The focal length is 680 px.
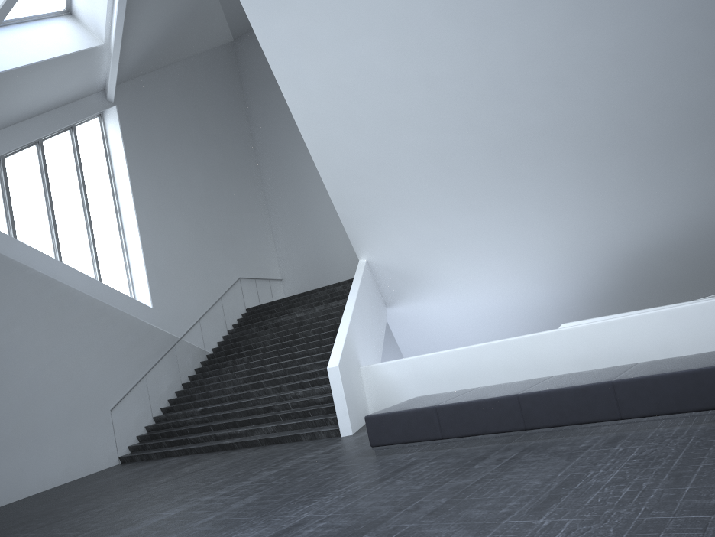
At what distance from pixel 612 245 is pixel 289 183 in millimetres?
14924

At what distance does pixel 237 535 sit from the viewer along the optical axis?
6624 millimetres

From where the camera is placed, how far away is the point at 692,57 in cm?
1006

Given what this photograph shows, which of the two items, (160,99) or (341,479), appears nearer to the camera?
(341,479)

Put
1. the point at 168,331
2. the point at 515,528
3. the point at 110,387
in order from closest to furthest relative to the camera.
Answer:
the point at 515,528
the point at 110,387
the point at 168,331

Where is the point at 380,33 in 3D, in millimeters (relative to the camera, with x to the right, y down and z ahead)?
(406, -4090, 11780)

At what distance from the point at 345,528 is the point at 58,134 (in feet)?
49.2

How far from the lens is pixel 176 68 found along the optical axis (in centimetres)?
2294

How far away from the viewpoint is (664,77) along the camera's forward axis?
10494 millimetres

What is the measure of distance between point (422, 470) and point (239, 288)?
53.9 ft

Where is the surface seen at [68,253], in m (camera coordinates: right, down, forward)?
(-7.21, -0.37, 16.93)

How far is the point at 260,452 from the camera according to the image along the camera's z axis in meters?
12.5

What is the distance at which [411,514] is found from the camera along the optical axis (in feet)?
19.7

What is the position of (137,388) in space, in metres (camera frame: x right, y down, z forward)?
(-5.59, 3.03, 17.22)

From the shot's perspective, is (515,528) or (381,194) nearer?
(515,528)

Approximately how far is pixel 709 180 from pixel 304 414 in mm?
8718

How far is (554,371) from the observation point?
1177 cm

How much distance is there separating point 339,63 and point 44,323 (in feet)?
27.9

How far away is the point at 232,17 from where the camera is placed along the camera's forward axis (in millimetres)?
24212

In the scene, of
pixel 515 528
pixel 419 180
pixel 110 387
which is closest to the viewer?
pixel 515 528

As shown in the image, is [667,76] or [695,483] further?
[667,76]

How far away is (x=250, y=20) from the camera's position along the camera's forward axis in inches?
497

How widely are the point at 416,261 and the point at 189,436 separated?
6.91 m
